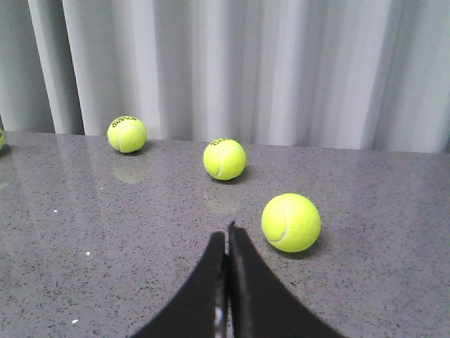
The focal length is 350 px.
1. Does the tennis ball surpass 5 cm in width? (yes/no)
Yes.
